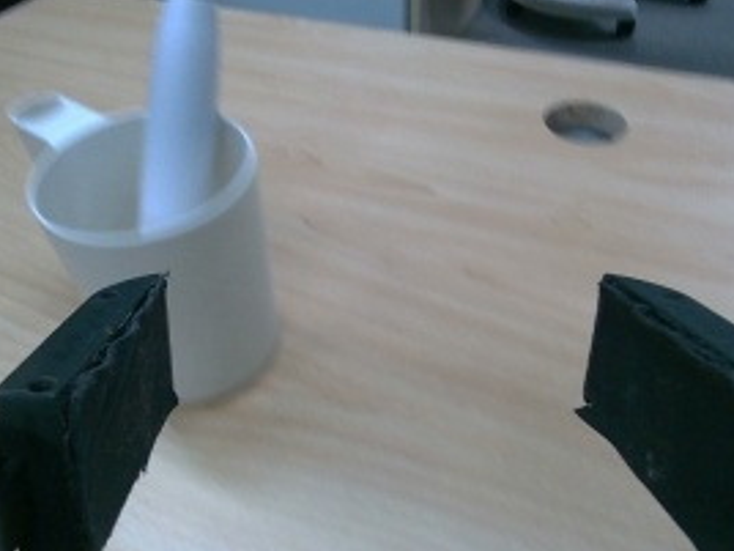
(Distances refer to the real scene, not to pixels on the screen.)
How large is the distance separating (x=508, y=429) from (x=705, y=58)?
1743 mm

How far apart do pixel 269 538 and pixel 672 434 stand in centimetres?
16.1

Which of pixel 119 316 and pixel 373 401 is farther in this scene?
pixel 373 401

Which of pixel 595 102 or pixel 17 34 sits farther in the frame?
pixel 17 34

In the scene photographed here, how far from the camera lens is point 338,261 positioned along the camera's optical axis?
0.982 feet

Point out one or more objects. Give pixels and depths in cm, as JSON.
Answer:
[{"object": "toothbrush", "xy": [179, 94], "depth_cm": 21.7}, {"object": "cup", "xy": [201, 259], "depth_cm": 20.2}]

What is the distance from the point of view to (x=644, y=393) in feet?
0.279

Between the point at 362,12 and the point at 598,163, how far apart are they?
4.193 ft

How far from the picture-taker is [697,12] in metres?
1.813

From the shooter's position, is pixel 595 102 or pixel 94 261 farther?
pixel 595 102

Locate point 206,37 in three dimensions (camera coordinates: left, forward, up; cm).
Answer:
(6.2, 22.6, 9.3)

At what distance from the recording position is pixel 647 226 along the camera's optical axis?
31.1 cm

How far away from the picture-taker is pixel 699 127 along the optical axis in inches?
14.64

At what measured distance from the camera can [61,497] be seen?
0.064 metres

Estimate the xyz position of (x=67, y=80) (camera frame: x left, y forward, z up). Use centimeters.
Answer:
(23.5, 44.9, 15.3)

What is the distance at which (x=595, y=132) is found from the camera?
37.1 cm

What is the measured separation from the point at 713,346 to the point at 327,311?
210 mm

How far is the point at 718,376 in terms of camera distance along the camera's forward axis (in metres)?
0.072
